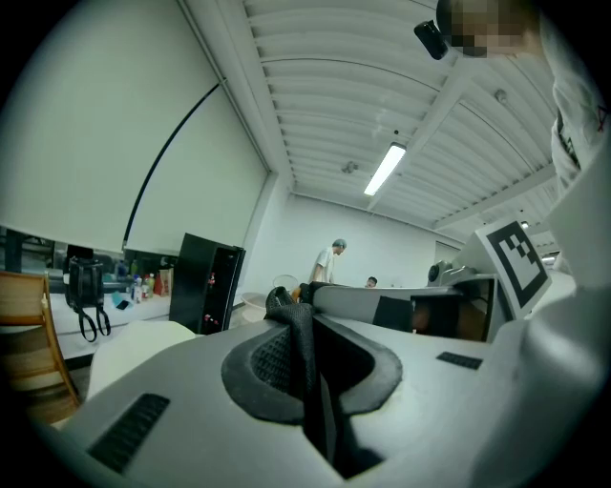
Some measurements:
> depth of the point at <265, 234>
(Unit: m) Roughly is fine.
2.65 m.
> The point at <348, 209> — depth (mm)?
3310 mm.
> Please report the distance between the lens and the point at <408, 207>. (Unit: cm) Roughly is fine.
284 cm.
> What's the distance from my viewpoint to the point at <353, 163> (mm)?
1864 mm.
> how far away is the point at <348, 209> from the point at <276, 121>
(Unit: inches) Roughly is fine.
93 in.
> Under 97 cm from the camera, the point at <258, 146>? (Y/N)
N.
